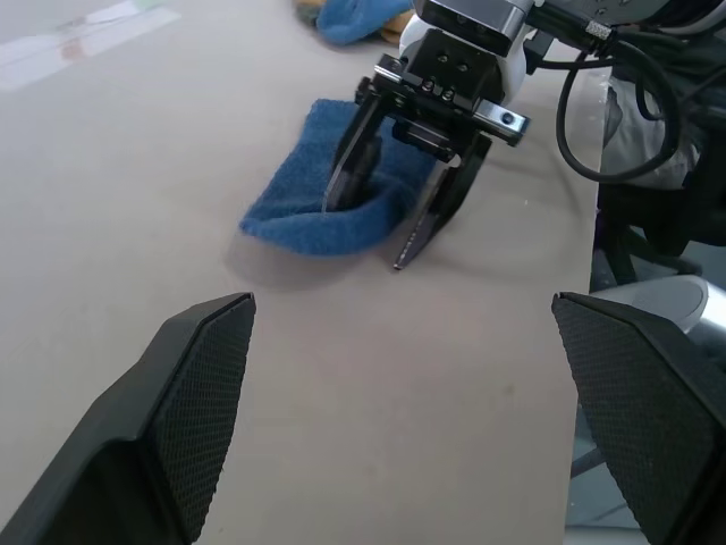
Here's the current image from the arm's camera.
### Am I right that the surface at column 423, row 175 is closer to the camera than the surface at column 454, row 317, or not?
No.

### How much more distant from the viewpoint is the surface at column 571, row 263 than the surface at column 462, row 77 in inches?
1.4 inches.

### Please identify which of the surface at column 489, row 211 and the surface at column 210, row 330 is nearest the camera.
The surface at column 210, row 330.

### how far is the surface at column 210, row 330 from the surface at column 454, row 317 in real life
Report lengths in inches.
5.7 inches.

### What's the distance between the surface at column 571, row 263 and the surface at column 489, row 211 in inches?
2.1 inches.

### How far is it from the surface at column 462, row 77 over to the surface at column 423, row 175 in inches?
2.4 inches.

